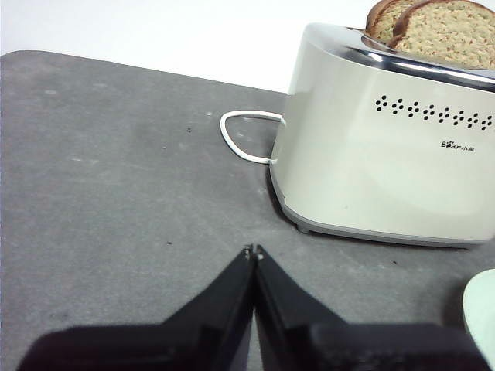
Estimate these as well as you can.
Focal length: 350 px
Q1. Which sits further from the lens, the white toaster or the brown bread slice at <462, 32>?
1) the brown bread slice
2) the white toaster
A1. 1) the brown bread slice

